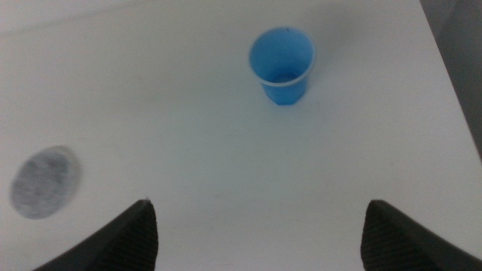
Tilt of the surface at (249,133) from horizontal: 0 degrees
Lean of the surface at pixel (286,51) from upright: 7 degrees
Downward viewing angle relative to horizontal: 66 degrees
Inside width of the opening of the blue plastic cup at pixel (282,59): 6.3 centimetres
